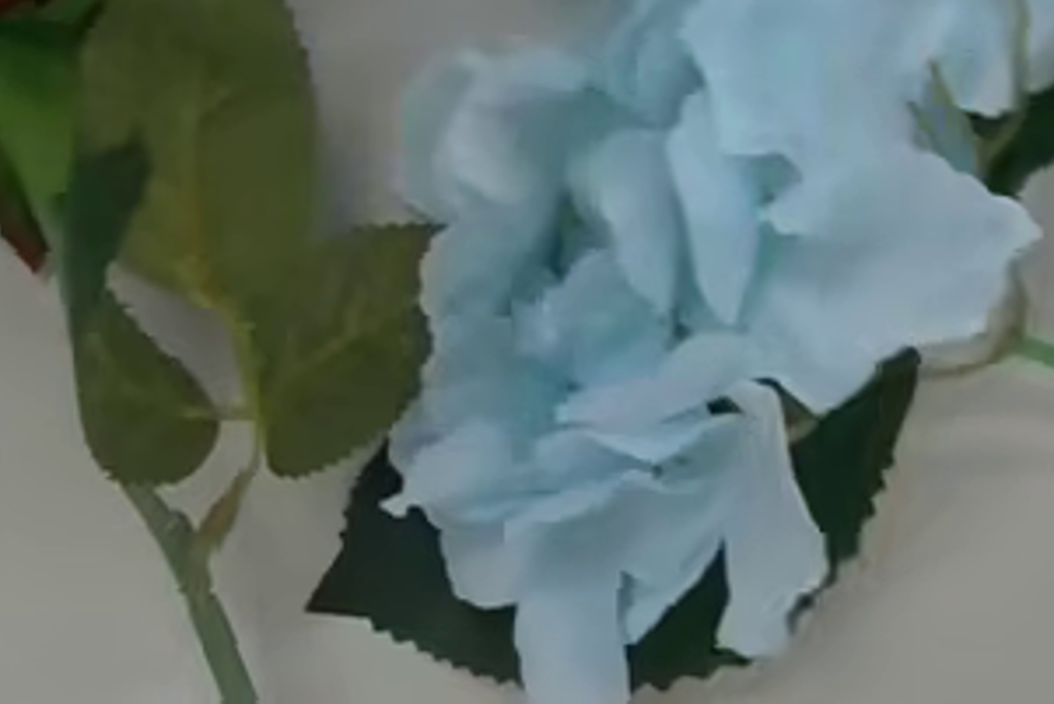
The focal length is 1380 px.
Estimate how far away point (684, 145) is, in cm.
18.5
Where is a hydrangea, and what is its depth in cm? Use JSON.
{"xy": [768, 145], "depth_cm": 18.2}
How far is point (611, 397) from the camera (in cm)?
19.7
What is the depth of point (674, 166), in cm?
18.7
